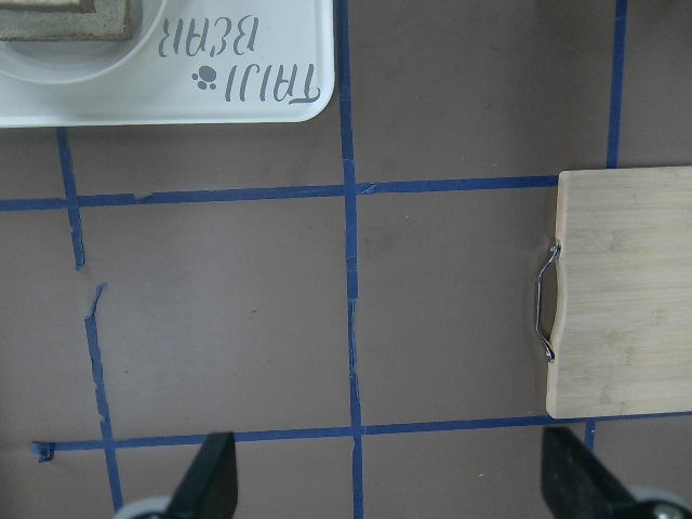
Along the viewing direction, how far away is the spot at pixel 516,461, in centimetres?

It's about 50.8 cm away.

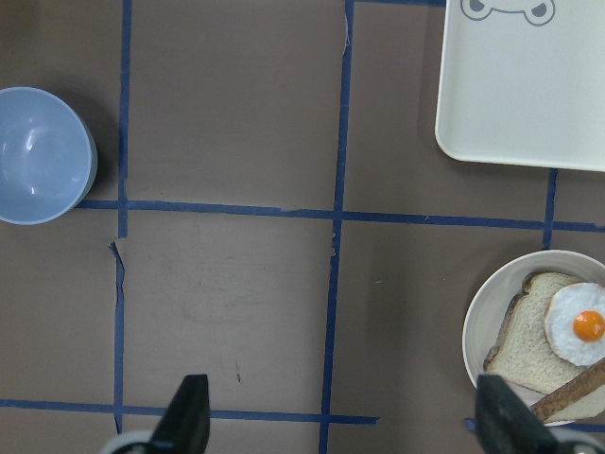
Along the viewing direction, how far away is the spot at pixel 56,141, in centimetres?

It's about 47.5 cm away.

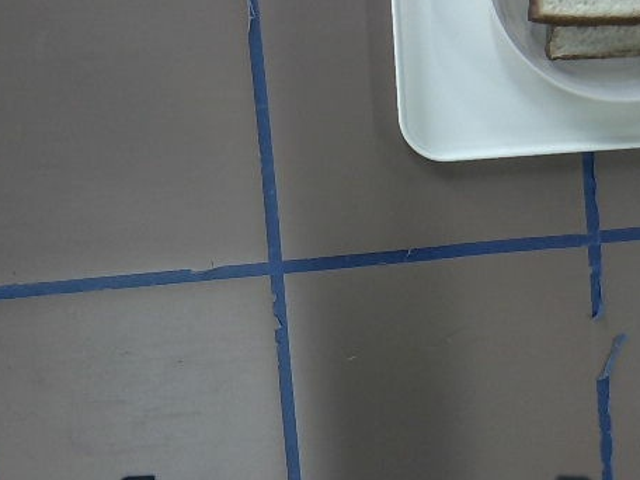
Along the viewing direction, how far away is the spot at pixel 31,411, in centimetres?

It's about 48.6 cm away.

